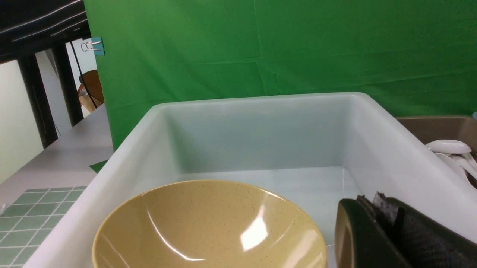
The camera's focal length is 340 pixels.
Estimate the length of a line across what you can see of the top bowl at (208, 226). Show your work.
Physical size ≈ 22.1 cm
Edges: (102, 223), (315, 223)
Apparent size = 315 − 102 = 213 px
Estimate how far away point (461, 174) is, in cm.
55.7
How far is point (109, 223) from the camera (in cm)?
34.3
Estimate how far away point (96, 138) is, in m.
0.906
